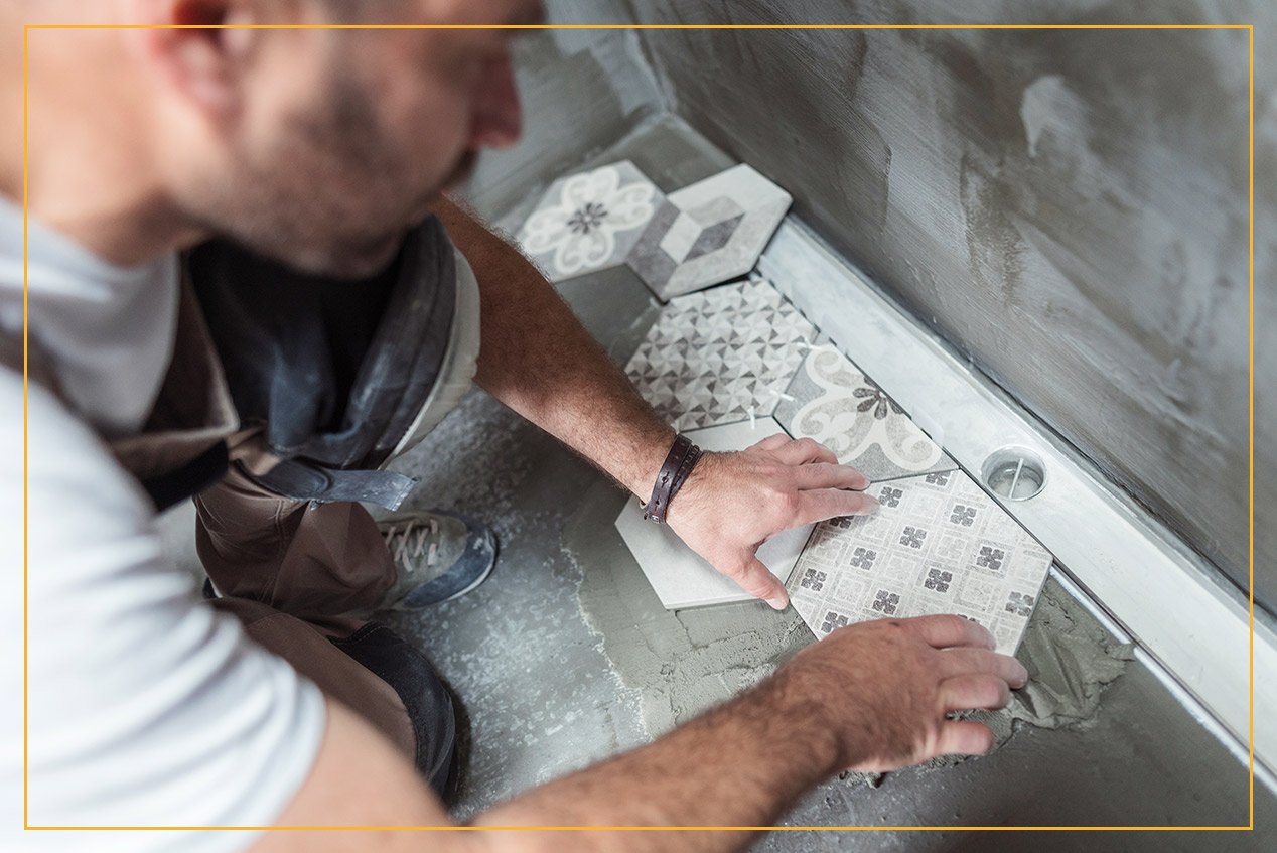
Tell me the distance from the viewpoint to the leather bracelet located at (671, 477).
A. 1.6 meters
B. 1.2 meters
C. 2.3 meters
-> B.
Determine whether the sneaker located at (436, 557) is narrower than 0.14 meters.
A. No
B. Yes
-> B.
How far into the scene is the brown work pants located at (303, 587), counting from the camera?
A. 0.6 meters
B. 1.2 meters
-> B.
